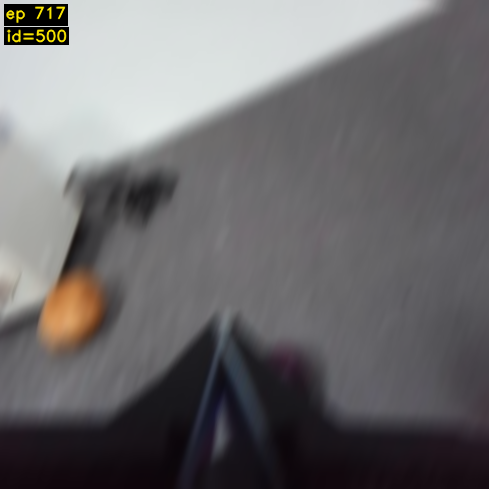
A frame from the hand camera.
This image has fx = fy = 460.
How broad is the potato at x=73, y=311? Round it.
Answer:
approximately 6 centimeters
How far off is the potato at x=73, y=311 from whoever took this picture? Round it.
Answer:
approximately 47 centimeters
